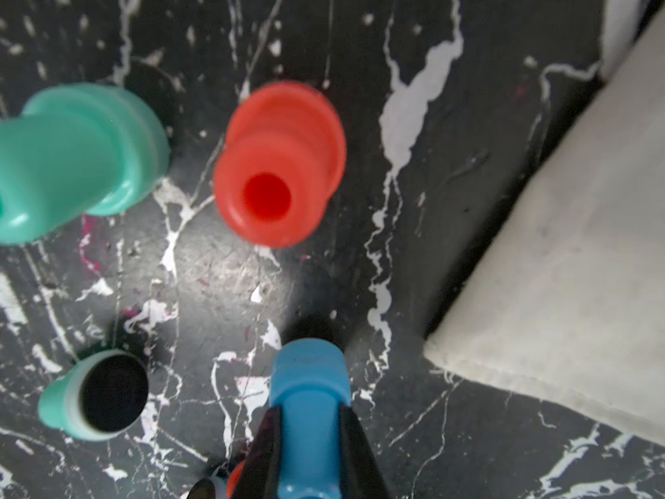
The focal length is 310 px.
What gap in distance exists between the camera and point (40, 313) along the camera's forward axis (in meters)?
0.10

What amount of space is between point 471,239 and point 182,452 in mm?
153

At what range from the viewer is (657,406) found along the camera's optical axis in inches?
4.61

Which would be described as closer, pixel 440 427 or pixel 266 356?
pixel 266 356

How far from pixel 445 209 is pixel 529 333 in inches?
1.98

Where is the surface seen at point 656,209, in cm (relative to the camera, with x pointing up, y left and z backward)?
(1.0, -8.3, -8.3)

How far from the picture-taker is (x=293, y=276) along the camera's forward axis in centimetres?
9.7

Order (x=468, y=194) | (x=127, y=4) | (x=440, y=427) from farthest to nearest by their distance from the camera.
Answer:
(x=440, y=427) → (x=468, y=194) → (x=127, y=4)

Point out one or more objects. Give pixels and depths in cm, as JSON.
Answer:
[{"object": "white glove", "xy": [600, 256], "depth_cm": 9.0}, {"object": "standing red stamp", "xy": [279, 162], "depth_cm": 4.4}, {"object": "blue stamp", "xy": [310, 374], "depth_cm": 9.2}]

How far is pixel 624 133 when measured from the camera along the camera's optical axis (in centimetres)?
7.5

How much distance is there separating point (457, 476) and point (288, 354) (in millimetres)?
114

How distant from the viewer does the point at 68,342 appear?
10.8cm

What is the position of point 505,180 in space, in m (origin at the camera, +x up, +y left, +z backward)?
(0.017, -0.046, -0.084)

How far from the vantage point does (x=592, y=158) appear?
3.06 inches

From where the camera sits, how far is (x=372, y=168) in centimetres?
8.2

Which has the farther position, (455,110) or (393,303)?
(393,303)

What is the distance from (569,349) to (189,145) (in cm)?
13.2

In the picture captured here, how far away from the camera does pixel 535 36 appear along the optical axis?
70mm
